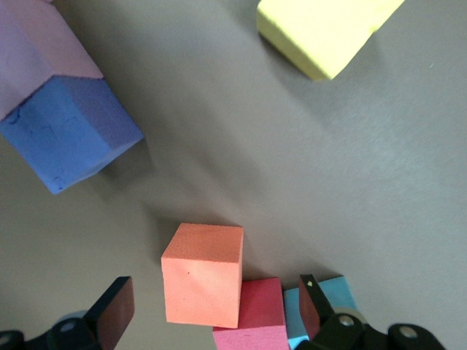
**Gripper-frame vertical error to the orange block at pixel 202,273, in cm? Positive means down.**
2.0

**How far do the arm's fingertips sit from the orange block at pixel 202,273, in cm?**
5.4

